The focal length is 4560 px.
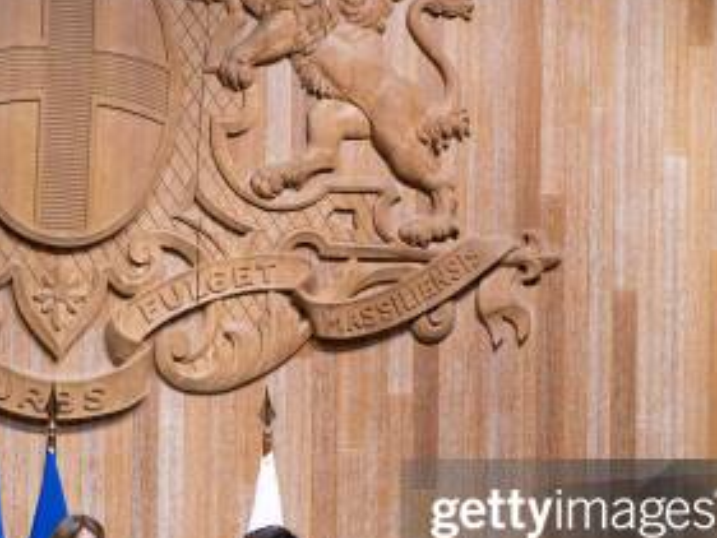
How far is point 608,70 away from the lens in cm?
1640

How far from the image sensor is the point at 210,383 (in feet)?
50.8

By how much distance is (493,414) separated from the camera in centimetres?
1594

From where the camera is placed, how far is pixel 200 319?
1556 cm

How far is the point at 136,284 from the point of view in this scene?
15.4m

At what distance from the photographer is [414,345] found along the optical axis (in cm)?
1590

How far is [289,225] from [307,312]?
34 cm

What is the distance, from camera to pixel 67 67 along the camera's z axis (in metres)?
15.5

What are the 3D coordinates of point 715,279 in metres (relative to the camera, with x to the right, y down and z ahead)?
(1.28, 0.04, 16.41)

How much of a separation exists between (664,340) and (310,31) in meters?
1.70

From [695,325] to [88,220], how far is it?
2.34 meters

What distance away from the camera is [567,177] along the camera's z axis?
16.2 meters

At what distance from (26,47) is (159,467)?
58.7 inches

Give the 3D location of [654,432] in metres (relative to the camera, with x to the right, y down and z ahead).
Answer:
(1.05, 0.58, 16.21)

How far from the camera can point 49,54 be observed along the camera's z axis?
15.4 meters

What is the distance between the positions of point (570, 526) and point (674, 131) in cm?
150

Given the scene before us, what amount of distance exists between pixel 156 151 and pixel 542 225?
4.91 ft

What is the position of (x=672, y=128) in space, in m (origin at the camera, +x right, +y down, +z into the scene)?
(1.13, -0.50, 16.46)
